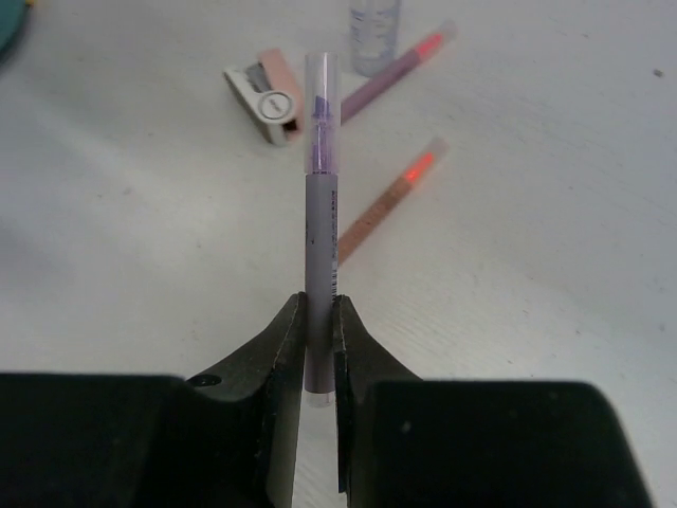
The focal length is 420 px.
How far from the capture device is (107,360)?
0.246 meters

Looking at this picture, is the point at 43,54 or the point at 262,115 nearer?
the point at 262,115

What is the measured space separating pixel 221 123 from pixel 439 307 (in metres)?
0.195

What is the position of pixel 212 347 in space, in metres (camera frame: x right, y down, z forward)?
(-0.075, 0.052, 0.245)

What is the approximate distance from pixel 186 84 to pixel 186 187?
86 mm

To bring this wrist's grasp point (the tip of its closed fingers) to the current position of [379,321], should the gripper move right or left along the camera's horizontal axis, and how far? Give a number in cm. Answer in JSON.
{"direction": "right", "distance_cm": 3.0}

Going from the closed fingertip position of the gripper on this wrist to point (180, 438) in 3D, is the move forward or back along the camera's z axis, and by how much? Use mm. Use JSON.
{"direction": "back", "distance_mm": 111}

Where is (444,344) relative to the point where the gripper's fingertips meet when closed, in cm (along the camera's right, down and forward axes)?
(6.8, 3.2, 9.0)

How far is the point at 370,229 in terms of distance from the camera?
255 millimetres

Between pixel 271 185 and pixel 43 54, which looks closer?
pixel 271 185

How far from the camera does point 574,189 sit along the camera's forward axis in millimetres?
263

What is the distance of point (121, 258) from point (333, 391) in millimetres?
189

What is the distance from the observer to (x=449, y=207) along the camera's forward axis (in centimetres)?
26.4

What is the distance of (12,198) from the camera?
282mm

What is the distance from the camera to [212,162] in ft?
0.927

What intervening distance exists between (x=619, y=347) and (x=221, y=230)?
248 millimetres

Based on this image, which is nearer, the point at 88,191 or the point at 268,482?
the point at 268,482

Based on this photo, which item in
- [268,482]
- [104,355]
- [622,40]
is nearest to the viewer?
[268,482]

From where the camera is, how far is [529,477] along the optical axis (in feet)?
0.098

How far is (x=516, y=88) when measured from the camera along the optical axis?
0.944 ft

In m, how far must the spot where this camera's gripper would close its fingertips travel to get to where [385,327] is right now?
0.103

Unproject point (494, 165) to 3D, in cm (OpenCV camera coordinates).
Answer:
(10.2, -6.2, 27.1)

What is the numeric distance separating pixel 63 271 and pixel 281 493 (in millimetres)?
247

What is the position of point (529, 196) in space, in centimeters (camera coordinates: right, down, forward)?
(12.2, -4.1, 26.3)

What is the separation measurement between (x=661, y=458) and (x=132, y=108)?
395 mm

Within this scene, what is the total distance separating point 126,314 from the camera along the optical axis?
25.4 cm

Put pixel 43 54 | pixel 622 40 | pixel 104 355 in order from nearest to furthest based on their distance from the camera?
pixel 104 355
pixel 622 40
pixel 43 54
